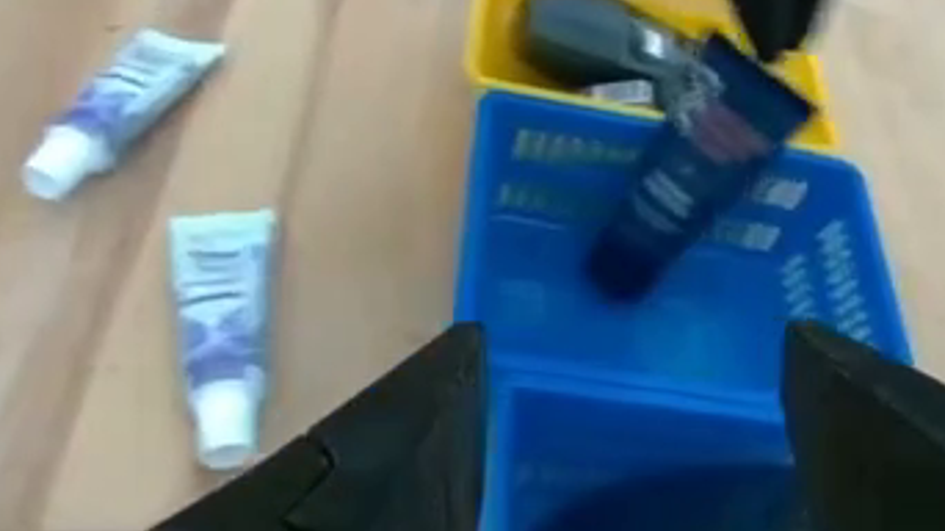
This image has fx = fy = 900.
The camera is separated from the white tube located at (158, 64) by 35.2 cm.
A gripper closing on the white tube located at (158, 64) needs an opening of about 2.7 cm.
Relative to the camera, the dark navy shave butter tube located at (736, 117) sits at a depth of 28.7 cm.
